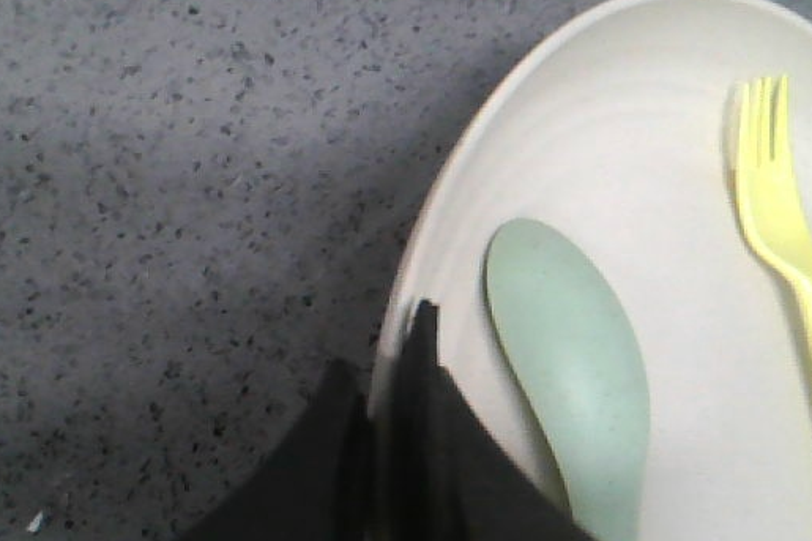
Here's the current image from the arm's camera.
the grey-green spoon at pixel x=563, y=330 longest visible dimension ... 8.2 cm
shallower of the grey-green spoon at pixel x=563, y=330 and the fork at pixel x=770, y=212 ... The grey-green spoon
